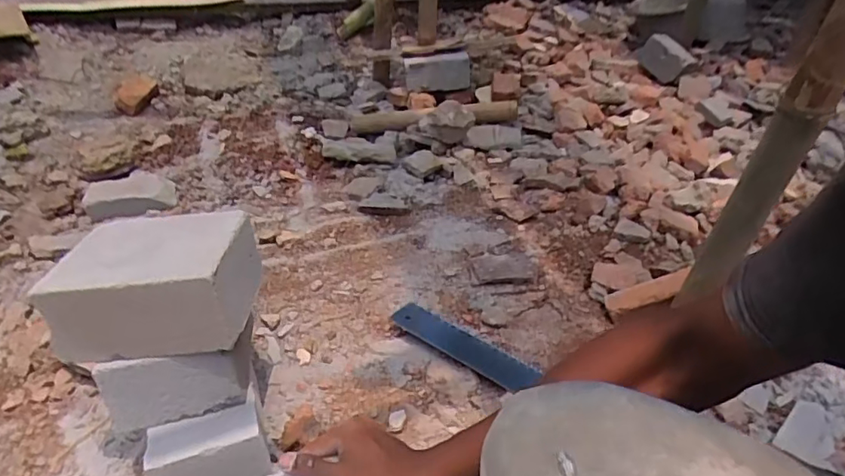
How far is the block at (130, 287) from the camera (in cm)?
64.4
